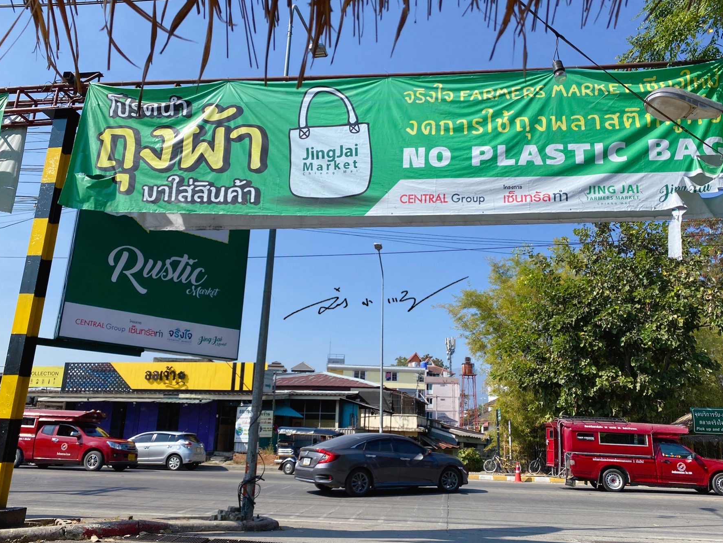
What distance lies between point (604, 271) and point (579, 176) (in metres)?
19.6

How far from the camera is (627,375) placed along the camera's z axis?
23.6 m

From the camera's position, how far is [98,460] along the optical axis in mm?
19818

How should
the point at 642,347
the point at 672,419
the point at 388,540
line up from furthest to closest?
the point at 672,419, the point at 642,347, the point at 388,540

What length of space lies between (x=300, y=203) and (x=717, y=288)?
21.2 m

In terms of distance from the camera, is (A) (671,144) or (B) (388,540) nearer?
(A) (671,144)

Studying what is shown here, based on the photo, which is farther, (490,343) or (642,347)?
(490,343)

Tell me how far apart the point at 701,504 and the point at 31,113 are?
16.7 m

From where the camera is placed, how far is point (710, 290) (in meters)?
22.4

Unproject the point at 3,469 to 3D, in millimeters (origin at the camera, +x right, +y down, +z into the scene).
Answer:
(-4391, 2421, 7120)

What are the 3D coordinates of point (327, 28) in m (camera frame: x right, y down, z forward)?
(-0.16, -1.18, 2.84)

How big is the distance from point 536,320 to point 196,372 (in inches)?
710

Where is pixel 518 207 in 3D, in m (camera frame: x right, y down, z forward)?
(1.82, -0.74, 6.68)

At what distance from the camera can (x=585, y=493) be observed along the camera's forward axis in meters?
16.7

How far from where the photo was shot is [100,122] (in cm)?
772

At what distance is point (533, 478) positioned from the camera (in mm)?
23848

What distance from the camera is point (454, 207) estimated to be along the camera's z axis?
265 inches

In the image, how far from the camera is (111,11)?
263cm

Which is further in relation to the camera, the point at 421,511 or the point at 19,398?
the point at 421,511

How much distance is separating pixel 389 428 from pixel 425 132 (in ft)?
89.0

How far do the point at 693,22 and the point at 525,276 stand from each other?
66.1ft

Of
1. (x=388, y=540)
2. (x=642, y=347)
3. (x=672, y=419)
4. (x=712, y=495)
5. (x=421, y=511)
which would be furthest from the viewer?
(x=672, y=419)

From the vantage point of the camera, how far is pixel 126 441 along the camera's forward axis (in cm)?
2081
